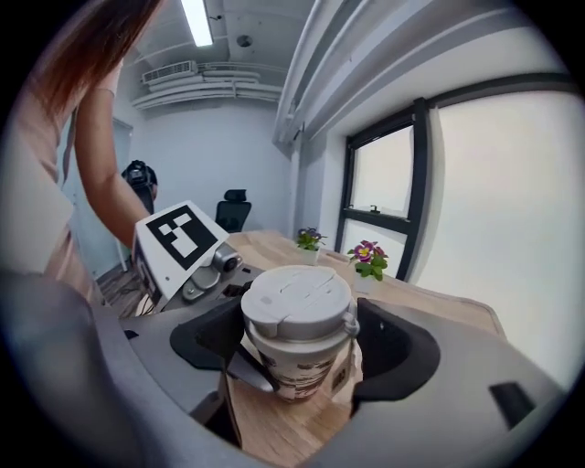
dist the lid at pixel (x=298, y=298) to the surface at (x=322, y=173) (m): 1.62
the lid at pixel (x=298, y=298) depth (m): 0.09
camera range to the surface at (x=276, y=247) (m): 0.74
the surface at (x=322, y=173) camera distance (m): 1.51
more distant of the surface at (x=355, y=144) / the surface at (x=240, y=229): surface at (x=240, y=229)
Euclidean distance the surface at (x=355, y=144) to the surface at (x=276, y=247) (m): 1.43
